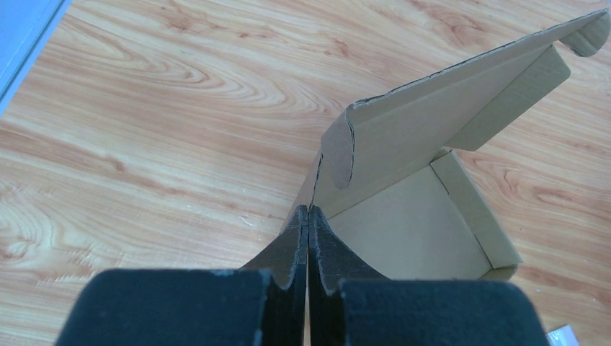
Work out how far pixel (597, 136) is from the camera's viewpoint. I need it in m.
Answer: Approximately 0.397 m.
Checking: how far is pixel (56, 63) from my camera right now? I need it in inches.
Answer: Approximately 11.9 in.
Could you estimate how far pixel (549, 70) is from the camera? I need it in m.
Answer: Approximately 0.212 m.
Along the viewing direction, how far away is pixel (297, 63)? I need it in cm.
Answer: Approximately 34.9 cm.
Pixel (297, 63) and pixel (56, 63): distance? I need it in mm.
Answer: Approximately 241 mm.
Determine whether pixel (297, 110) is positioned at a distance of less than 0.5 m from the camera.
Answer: Yes.
